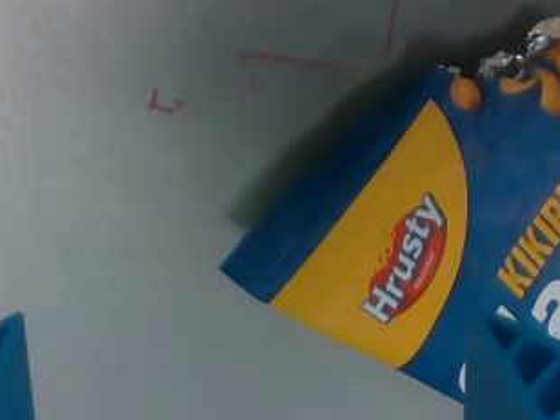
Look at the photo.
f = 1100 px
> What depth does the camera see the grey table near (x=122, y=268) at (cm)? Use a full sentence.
Looking through the camera, the grey table near (x=122, y=268) is about 40.5 centimetres away.
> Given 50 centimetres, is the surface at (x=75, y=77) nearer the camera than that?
Yes
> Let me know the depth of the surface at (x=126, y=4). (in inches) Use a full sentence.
From the lens, the surface at (x=126, y=4) is about 14.7 inches away.
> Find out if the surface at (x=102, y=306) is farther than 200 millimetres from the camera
Yes
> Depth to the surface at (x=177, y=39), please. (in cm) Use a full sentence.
Along the camera's viewing axis, the surface at (x=177, y=39) is 37.7 centimetres out.
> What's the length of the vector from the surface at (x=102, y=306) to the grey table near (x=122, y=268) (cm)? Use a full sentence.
distance from the surface at (x=102, y=306) to the grey table near (x=122, y=268) is roughly 1.8 centimetres
